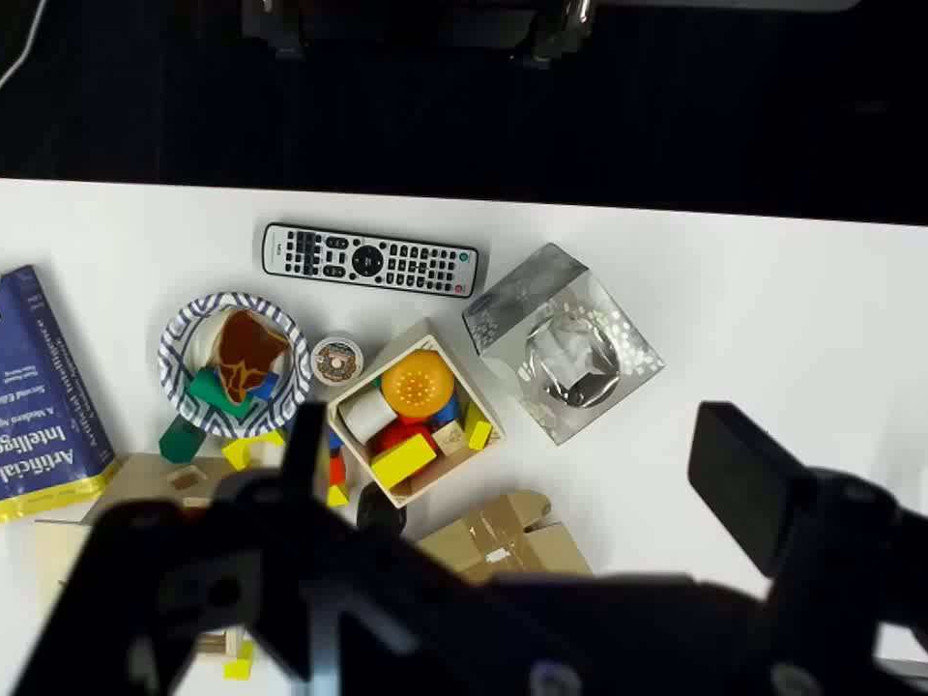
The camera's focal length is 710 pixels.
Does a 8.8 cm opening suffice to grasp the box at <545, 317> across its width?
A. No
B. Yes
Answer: A
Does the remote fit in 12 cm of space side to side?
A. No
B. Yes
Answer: B
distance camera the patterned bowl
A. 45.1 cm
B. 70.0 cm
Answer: B
